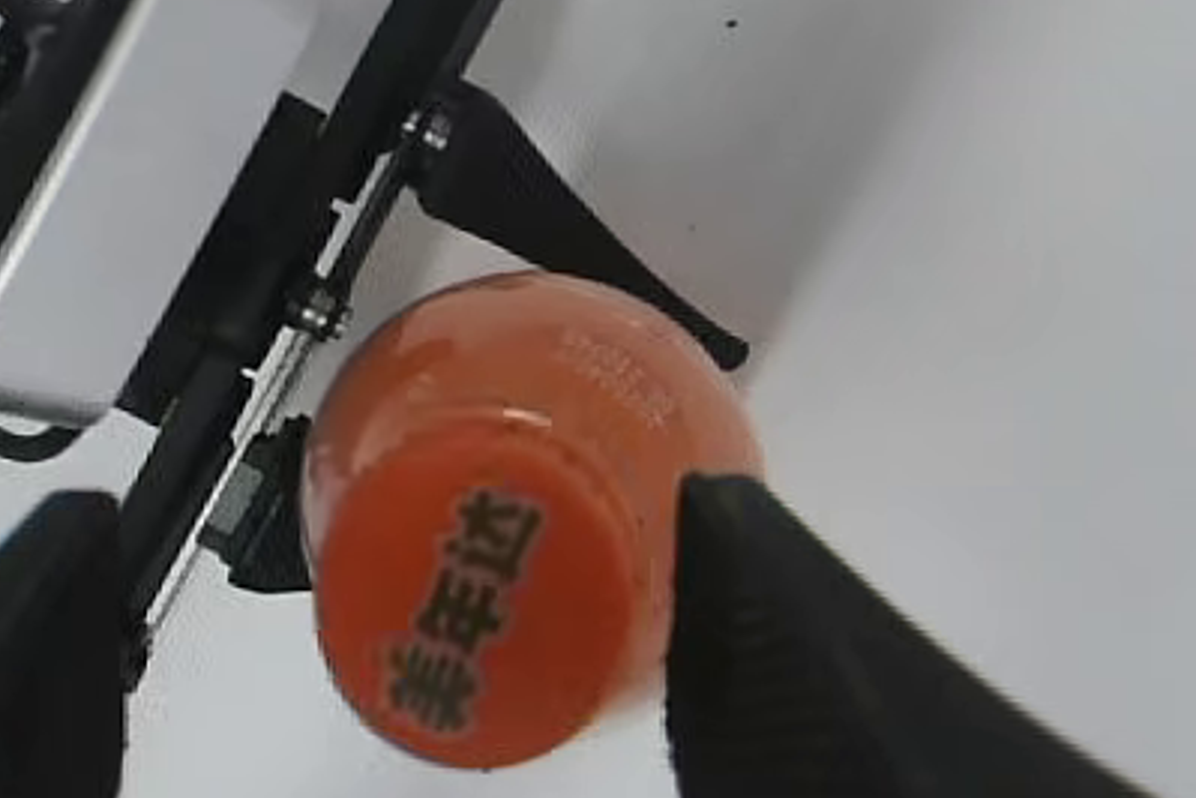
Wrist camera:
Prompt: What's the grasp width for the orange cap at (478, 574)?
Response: roughly 3.1 cm

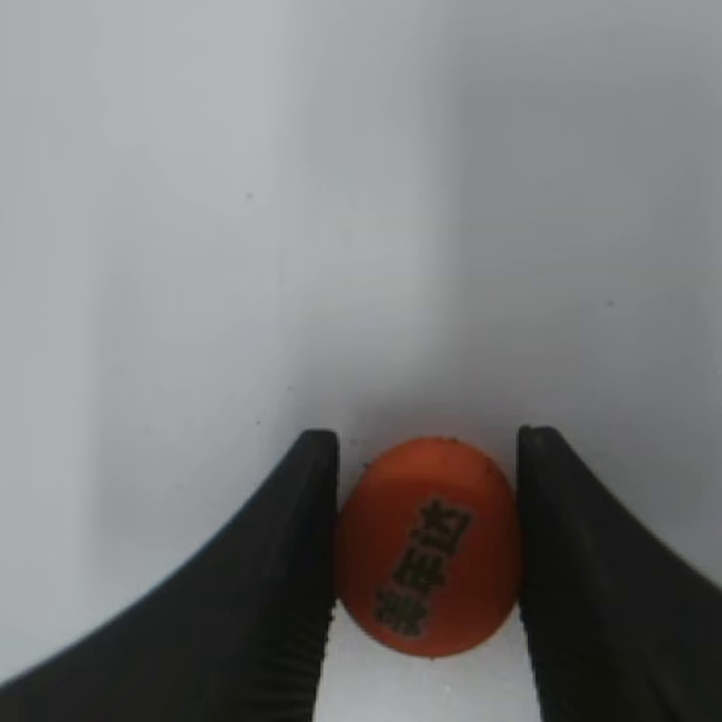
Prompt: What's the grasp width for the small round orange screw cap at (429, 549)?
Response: roughly 2.7 cm

